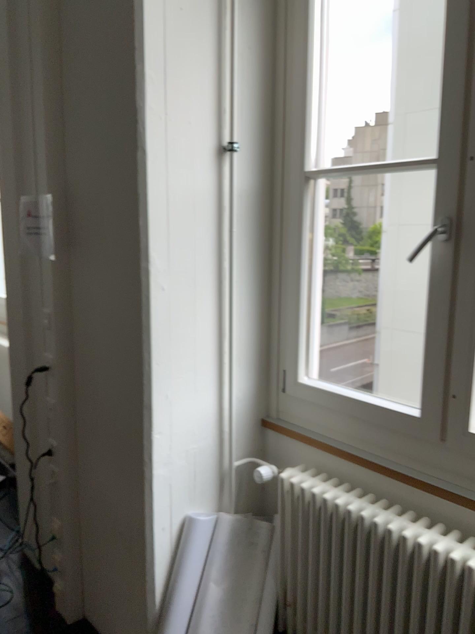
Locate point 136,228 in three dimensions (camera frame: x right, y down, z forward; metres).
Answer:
(-0.31, -0.25, 1.65)

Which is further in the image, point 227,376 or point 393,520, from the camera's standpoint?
point 227,376

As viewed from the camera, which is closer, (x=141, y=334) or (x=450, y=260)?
(x=450, y=260)

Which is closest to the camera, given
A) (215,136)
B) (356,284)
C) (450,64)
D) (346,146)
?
(450,64)

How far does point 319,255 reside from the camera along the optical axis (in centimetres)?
204

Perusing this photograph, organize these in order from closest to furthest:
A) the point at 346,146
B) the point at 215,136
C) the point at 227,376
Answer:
1. the point at 215,136
2. the point at 227,376
3. the point at 346,146

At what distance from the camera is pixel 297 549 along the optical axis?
182 cm

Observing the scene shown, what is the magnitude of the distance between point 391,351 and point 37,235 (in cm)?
225

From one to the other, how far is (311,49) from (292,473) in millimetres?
1464

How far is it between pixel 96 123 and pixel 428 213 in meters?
1.14

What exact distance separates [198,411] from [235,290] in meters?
0.43

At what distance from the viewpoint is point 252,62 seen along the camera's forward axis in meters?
1.76

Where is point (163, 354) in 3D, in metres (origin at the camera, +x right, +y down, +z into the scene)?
(-0.23, 0.14, 1.68)

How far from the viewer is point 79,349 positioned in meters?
2.04

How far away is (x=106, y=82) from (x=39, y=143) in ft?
1.83

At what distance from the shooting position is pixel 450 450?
1537 mm

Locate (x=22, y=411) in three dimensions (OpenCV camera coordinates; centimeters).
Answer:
(-106, 50, 263)

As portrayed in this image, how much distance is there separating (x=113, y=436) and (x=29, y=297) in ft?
2.78

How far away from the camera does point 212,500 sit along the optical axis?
190 centimetres

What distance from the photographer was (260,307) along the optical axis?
1.93 metres

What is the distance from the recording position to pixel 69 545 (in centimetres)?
229

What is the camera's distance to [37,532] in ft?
8.52

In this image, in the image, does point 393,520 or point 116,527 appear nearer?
point 393,520
